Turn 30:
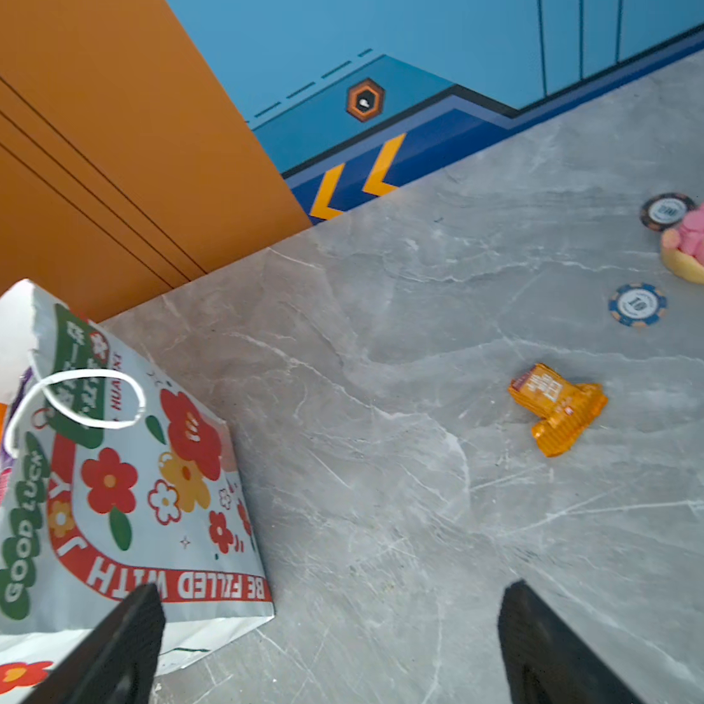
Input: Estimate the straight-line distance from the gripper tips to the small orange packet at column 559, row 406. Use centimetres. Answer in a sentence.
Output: Measured from the fingertips, the small orange packet at column 559, row 406 is 30.6 cm away.
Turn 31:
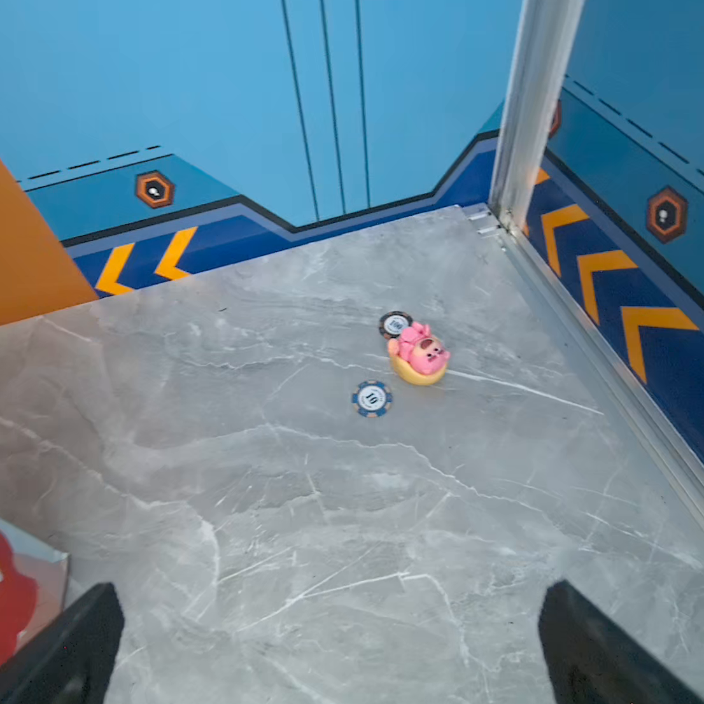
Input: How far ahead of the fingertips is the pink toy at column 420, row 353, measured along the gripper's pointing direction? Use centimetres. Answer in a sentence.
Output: The forward distance from the fingertips along the gripper's axis to the pink toy at column 420, row 353 is 31.4 cm.
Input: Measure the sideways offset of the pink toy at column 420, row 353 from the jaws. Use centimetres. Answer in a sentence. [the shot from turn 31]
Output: The lateral offset of the pink toy at column 420, row 353 from the gripper fingertips is 9.4 cm right.
